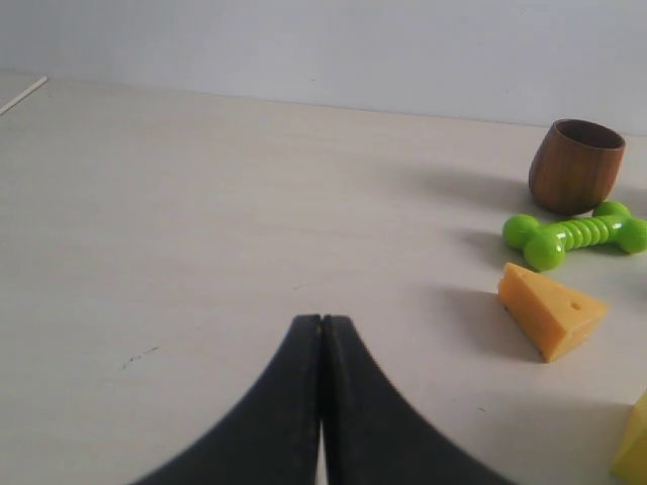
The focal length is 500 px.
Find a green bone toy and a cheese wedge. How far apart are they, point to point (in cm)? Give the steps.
Green bone toy: at (544, 245), depth ≈ 33.0 cm
Cheese wedge: at (553, 313), depth ≈ 26.9 cm
Gap in the image plane ≈ 4.1 cm
Depth gap = 33.0 - 26.9 = 6.1 cm
Total distance = √(gap in the image plane² + depth gap²) = √(4.1² + 6.1²) = 7.3 cm
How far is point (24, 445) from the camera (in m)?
0.214
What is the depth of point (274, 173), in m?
0.430
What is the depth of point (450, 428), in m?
0.245
